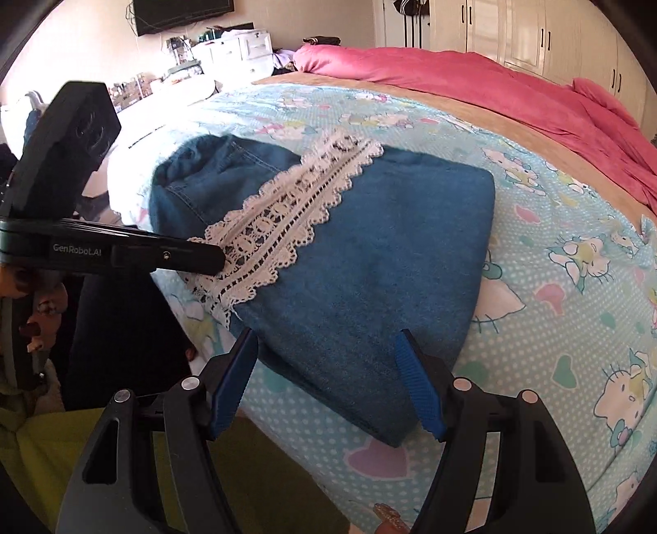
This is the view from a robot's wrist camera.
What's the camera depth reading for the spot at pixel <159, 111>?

40.6 inches.

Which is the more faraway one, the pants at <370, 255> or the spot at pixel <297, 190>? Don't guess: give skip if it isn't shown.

The spot at pixel <297, 190>.

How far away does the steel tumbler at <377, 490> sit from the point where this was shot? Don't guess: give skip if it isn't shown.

skip

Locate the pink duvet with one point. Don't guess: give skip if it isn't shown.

<472, 78>

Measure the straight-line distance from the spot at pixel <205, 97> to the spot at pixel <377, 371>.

70.0 inches.

